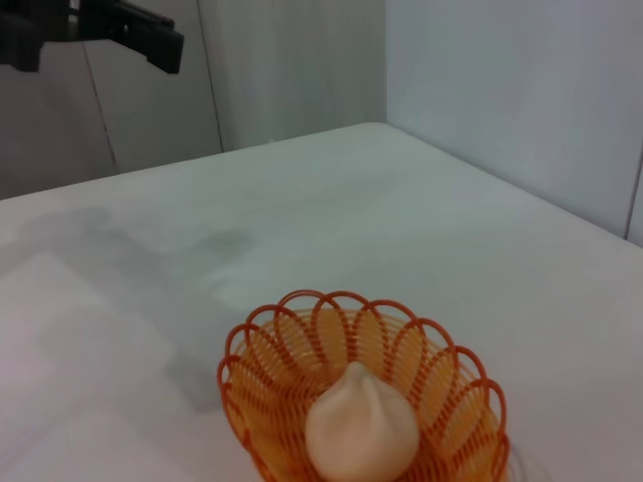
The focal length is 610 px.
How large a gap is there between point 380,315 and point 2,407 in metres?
0.26

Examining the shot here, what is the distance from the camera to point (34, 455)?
36.8 cm

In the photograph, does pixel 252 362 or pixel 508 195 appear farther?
pixel 508 195

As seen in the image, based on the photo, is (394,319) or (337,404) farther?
(394,319)

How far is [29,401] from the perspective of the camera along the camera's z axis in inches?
16.11

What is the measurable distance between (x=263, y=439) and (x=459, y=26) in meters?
0.52

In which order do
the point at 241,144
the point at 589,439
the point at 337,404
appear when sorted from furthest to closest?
the point at 241,144 > the point at 589,439 > the point at 337,404

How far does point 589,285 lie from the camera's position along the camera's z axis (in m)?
0.50

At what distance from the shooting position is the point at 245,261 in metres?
0.56

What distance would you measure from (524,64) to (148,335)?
438 millimetres

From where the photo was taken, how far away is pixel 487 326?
0.46 metres

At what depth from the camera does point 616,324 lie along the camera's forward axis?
1.502 ft

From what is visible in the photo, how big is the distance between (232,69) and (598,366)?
4.312 feet

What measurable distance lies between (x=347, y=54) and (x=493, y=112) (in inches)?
16.46

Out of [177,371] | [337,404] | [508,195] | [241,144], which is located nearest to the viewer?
[337,404]

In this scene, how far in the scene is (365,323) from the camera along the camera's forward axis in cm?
38.6

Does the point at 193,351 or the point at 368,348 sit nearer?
the point at 368,348

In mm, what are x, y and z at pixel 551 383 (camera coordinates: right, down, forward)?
(148, 93, 407)

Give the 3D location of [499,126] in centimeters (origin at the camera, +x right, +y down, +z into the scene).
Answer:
(18.6, -12.8, 66.3)

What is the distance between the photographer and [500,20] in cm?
61.9

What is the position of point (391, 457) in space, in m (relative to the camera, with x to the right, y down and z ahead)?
(0.031, 0.106, 0.303)

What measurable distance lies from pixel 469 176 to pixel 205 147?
1.31 metres

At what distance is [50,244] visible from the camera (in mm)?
599
